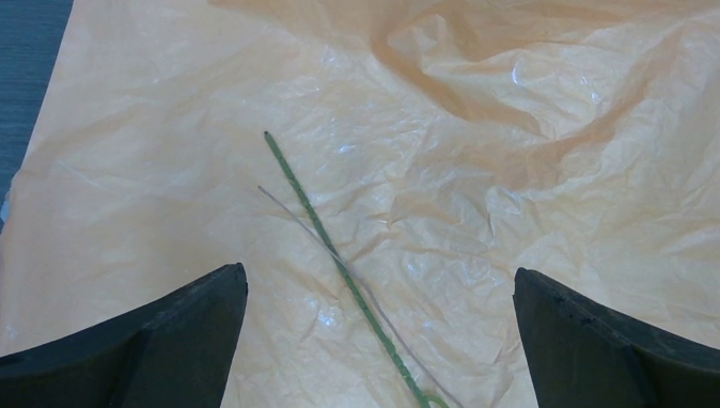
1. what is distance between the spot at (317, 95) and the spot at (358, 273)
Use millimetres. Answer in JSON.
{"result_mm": 142}
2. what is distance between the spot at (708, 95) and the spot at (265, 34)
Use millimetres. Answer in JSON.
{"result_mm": 335}
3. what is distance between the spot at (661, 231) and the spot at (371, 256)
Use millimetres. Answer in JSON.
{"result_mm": 232}
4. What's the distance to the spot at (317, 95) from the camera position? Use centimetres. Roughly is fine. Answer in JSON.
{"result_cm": 37}
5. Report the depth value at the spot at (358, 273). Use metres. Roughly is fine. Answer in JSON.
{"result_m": 0.35}
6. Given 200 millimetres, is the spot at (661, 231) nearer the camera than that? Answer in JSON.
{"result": false}
